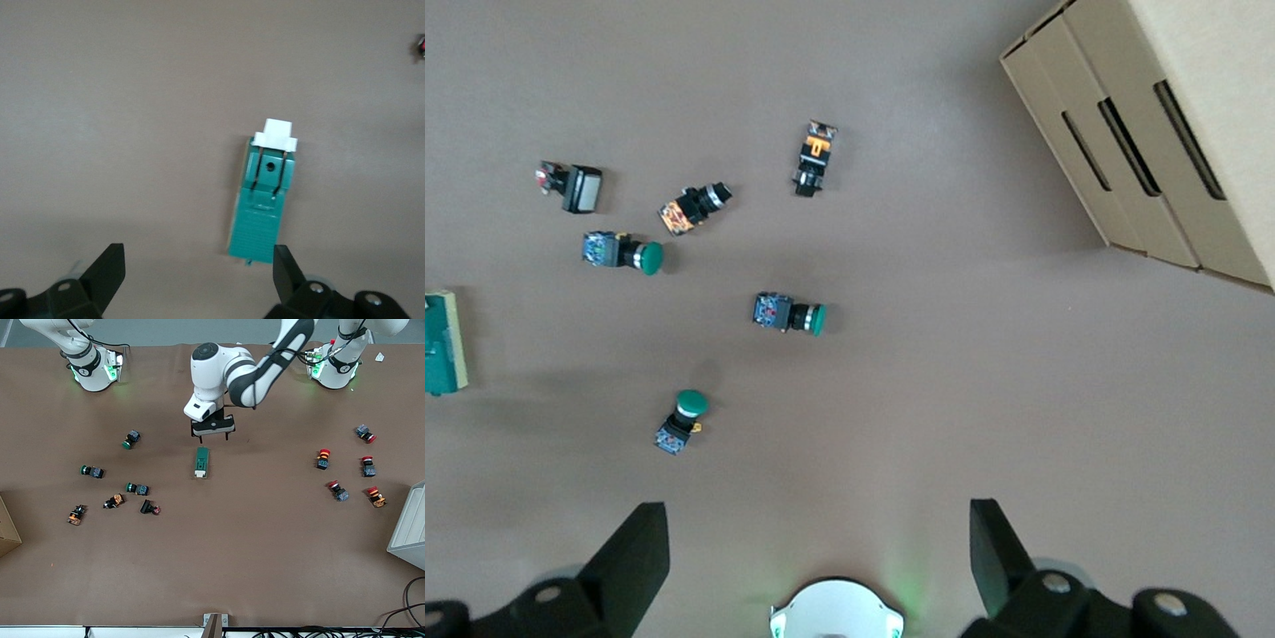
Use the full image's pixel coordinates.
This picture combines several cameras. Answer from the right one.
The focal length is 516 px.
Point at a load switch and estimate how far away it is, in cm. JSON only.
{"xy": [441, 343], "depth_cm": 59.9}
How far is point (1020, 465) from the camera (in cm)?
66.7
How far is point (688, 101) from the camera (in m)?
0.548
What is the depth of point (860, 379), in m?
0.635
